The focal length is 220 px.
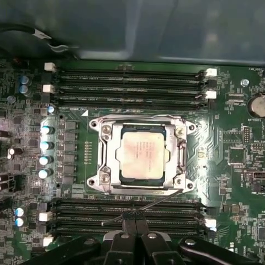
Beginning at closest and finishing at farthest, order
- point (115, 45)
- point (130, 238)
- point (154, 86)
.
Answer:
point (130, 238) < point (115, 45) < point (154, 86)

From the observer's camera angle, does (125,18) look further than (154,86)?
No

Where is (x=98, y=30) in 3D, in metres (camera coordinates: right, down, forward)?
(-0.026, -0.077, 0.164)

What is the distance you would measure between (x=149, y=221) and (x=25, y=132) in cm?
14.5

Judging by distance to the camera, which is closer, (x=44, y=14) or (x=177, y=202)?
(x=44, y=14)

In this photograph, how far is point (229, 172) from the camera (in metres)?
0.22

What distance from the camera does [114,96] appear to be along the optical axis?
0.21 m

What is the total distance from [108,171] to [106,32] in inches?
4.72

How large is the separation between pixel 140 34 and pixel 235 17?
0.07m

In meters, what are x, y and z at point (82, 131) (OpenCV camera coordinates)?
(-0.048, -0.001, 0.209)

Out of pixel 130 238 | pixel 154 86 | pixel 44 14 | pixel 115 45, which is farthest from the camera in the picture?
pixel 154 86

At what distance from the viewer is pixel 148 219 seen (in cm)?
20.5

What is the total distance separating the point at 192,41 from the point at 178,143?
0.09 meters

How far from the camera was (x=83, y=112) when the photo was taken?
21.0cm

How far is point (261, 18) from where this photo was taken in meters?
0.14

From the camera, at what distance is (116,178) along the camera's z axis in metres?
0.20

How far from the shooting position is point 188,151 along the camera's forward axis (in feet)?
0.70

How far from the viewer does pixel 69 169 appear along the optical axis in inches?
7.86

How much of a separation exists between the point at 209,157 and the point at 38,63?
190mm

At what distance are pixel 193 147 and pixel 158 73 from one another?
0.260ft

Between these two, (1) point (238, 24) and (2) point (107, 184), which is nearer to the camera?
(1) point (238, 24)

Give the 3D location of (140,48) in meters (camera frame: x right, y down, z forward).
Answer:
(0.007, -0.073, 0.191)

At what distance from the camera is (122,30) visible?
0.16 meters
